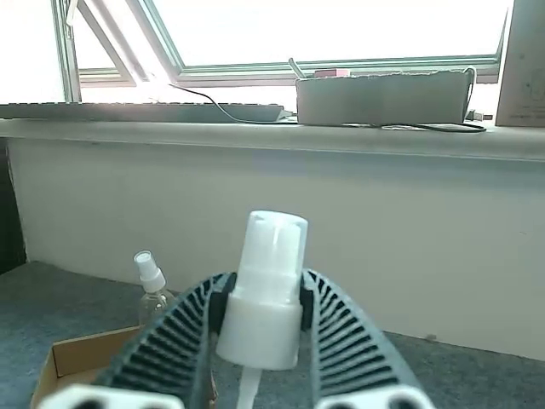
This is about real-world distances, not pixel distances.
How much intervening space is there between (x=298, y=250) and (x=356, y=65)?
0.733 m

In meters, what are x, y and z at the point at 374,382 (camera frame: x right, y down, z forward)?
(0.019, 0.037, 0.080)

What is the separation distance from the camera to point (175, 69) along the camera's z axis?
0.929m

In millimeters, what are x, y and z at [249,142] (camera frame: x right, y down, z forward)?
(-39, -76, 465)

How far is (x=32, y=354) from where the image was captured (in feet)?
1.558

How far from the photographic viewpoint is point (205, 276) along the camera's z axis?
601mm

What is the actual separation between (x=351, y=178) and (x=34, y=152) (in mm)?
553

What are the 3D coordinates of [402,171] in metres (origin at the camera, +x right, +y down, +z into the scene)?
(0.140, -0.039, 0.448)

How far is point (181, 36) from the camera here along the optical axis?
2.938 ft

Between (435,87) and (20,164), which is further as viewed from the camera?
(20,164)

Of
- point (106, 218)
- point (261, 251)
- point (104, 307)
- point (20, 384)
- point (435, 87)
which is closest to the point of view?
point (261, 251)

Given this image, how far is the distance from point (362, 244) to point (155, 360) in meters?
0.429

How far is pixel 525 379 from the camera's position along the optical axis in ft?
1.367

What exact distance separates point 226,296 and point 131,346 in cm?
3.5

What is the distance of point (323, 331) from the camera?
97 millimetres

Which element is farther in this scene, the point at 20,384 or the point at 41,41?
the point at 41,41

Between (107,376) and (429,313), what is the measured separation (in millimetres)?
473

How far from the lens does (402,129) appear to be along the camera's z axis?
0.400 m

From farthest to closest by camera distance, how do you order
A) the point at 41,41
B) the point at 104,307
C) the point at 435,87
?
the point at 41,41 → the point at 104,307 → the point at 435,87

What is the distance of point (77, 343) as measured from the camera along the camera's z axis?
0.433 m

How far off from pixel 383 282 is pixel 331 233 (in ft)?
0.300

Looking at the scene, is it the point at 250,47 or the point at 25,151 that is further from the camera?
the point at 250,47

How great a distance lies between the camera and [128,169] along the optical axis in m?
0.600
